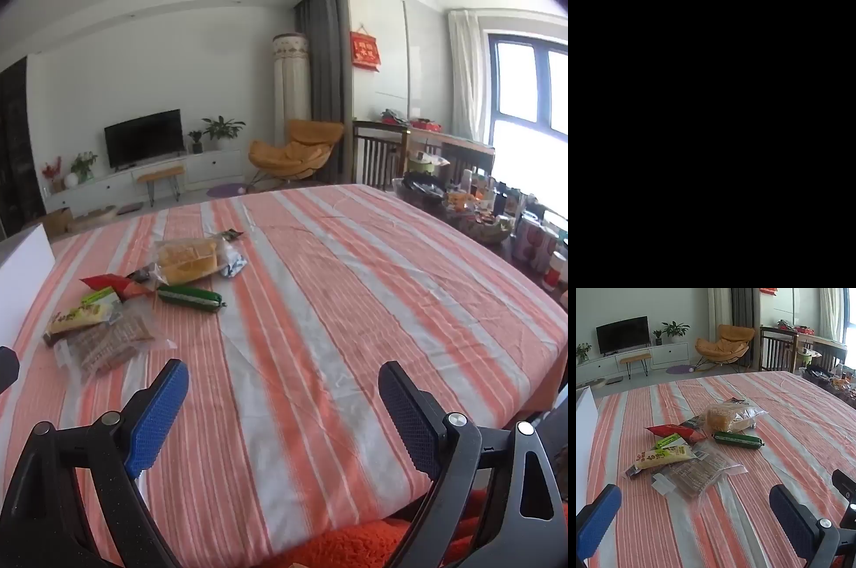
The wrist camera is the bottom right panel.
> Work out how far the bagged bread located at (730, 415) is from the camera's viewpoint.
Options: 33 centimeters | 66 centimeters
33 centimeters
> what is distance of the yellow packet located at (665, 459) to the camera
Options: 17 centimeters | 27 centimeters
27 centimeters
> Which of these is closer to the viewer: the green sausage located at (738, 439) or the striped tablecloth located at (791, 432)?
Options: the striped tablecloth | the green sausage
the green sausage
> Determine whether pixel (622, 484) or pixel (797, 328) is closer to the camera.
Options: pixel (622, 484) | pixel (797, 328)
pixel (622, 484)
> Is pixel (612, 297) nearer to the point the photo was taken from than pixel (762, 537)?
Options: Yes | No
No
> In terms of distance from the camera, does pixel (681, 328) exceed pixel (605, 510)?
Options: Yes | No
Yes
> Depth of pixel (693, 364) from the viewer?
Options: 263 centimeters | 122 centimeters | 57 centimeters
263 centimeters
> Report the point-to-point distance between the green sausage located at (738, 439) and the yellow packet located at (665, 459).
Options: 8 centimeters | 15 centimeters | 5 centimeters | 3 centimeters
15 centimeters
